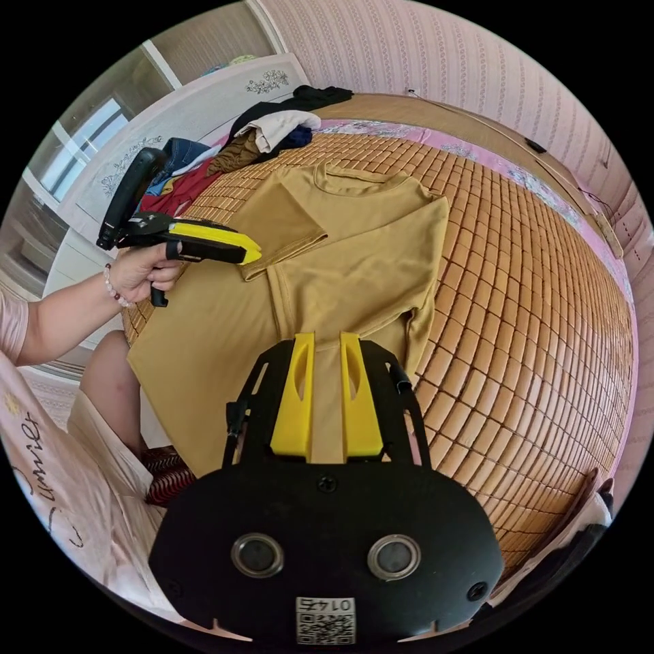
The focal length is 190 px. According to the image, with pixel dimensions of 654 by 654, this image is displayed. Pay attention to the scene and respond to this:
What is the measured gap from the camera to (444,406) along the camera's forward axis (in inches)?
6.09

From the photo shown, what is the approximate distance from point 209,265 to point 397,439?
13.59 inches

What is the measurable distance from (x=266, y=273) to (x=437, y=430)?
27.0 cm

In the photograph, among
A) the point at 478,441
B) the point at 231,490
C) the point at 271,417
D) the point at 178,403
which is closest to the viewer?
the point at 231,490

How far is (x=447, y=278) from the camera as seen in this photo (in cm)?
19.0

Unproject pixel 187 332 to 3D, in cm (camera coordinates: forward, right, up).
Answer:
(24.1, -21.0, 0.1)

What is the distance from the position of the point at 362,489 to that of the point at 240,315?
233 mm

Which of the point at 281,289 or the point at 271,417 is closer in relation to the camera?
the point at 271,417

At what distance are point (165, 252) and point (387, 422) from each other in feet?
0.734

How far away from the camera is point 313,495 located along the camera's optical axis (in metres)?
0.040

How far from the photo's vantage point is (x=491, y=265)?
183 mm

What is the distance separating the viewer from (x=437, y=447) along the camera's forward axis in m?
0.145

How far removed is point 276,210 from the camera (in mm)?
284

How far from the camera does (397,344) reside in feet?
0.594

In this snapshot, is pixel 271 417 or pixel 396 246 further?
pixel 396 246

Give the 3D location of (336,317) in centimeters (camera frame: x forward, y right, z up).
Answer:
(20.3, 1.0, 1.7)

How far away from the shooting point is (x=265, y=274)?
0.242 meters

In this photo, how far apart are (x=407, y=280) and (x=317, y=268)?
10.9 cm

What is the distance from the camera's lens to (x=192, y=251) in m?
0.150

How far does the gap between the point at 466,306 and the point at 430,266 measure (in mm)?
62

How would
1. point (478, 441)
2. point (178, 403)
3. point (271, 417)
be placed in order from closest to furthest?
point (271, 417)
point (478, 441)
point (178, 403)

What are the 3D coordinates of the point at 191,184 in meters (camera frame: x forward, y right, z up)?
(0.426, -0.463, 0.502)

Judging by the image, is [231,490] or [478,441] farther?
[478,441]
